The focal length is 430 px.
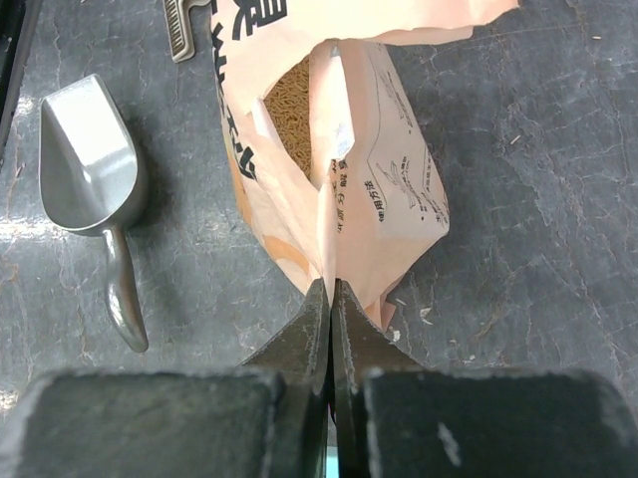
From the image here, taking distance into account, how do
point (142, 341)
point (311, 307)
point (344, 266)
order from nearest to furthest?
point (311, 307) → point (344, 266) → point (142, 341)

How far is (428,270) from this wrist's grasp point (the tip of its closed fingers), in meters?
0.167

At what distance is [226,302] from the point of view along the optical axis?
1.055ft

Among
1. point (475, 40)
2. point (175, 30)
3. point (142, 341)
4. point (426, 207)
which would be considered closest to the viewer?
point (426, 207)

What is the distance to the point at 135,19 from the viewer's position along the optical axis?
0.407 m

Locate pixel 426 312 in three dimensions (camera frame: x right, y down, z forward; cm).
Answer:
(7.4, 5.0, 29.2)

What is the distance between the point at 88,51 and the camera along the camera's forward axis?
1.340 feet

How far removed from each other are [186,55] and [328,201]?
0.319 meters

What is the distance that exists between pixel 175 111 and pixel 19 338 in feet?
0.728

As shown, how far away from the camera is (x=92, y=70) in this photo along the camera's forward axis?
1.319ft

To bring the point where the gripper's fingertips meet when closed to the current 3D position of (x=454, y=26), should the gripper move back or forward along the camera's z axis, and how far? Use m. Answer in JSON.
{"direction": "back", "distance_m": 0.026}

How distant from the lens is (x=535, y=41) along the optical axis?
0.327 meters

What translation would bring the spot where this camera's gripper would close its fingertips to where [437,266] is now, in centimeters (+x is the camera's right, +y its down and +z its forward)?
(7.9, 0.1, 14.9)

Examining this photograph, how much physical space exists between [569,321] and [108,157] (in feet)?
1.227

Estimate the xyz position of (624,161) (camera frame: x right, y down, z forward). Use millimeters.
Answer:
(216, -55, 292)

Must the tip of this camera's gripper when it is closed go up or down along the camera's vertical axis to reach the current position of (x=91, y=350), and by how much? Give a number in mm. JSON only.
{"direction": "down", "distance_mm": 67}

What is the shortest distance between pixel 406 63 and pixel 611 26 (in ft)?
0.519

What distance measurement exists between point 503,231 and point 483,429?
0.291 meters

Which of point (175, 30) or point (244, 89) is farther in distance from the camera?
point (175, 30)

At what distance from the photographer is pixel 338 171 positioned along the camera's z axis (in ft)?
0.425

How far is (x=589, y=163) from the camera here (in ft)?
0.971

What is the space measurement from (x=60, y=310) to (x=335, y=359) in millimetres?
335

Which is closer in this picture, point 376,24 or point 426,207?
point 376,24

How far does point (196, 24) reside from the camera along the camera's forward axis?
1.288ft

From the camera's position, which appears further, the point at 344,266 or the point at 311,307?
the point at 344,266

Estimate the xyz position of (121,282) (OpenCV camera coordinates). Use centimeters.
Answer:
(-13.2, 2.9, 29.3)

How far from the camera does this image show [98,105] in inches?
14.05
